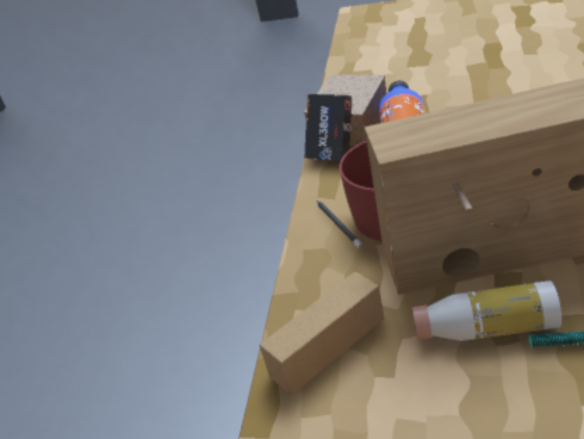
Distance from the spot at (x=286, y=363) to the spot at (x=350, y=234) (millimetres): 218 mm
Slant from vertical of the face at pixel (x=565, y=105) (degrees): 90 degrees
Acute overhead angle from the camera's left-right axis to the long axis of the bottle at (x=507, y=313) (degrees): 1 degree
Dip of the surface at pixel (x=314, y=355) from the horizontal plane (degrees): 90 degrees
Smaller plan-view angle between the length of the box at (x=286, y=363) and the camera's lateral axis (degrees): 40 degrees
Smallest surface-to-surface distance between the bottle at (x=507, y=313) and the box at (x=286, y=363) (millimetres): 31 mm
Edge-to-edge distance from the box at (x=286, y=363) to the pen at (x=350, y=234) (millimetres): 85 mm
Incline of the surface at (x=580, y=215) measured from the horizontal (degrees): 90 degrees
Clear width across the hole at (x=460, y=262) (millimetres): 38 mm
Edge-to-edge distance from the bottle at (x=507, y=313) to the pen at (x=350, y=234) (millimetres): 133 mm
